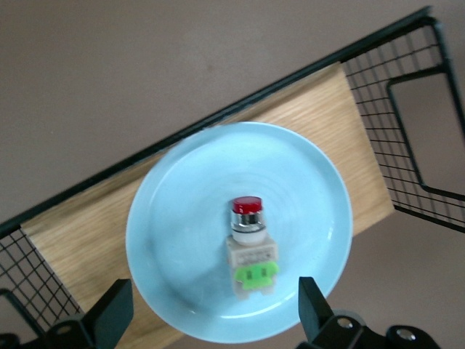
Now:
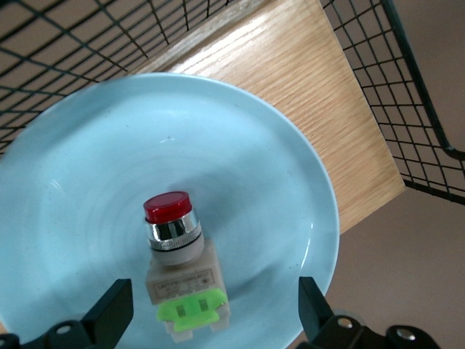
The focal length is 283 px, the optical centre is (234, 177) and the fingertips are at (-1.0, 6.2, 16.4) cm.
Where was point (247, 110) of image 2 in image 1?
[299, 148]
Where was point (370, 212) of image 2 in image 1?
[371, 224]
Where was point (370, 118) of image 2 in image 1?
[374, 161]
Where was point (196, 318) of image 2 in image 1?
[258, 281]
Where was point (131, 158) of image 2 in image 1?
[223, 172]
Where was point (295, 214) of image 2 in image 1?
[321, 221]
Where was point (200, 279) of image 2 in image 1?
[265, 253]
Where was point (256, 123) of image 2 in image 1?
[304, 157]
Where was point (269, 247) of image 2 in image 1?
[302, 242]
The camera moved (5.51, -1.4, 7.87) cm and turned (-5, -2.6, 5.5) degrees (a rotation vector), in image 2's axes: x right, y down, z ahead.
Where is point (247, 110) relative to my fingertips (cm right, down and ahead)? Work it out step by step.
In image 1: (299, 148)
Lens distortion: small
Without the rotation = (299, 148) rotated by (5, 2.6, -5.5) degrees = (309, 115)
Parallax in x = 309 - 247 = 62 px
Pixels from centre = 309 - 234 = 75 px
Depth = (focal length * move right - pixels from centre * move ahead) / parallax = (283 * 5.51 - 75 * 7.87) / 62 = (1559.33 - 590.25) / 62 = 969.08 / 62 = 15.6 cm
Right of the camera = (x - centre x) * depth / focal length = (247 - 234) * 15.6 / 283 = 0.7 cm
Down from the camera = (y - centre y) * depth / focal length = (110 - 177) * 15.6 / 283 = -3.7 cm
Offset = (right, down, depth) - fingertips = (0.7, -3.7, 15.6) - (-1.0, 6.2, 16.4) = (1.7, -9.9, -0.8) cm
Between the fingers? no
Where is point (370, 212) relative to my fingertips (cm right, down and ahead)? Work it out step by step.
In image 1: (371, 224)
Lens distortion: small
Without the rotation = (371, 224) rotated by (5, 2.6, -5.5) degrees = (389, 186)
Parallax in y = 186 - 212 = -26 px
Pixels from centre = 186 - 177 = 9 px
Depth = (focal length * move down - pixels from centre * move ahead) / parallax = (283 * (-1.4) - 9 * 7.87) / (-26) = (-396.2 - 70.83) / (-26) = -467.03 / (-26) = 18.0 cm
Right of the camera = (x - centre x) * depth / focal length = (370 - 234) * 18.0 / 283 = 8.7 cm
Down from the camera = (y - centre y) * depth / focal length = (212 - 177) * 18.0 / 283 = 2.2 cm
Offset = (right, down, depth) - fingertips = (8.7, 2.2, 18.0) - (-1.0, 6.2, 16.4) = (9.7, -4.0, 1.6) cm
Between the fingers? no
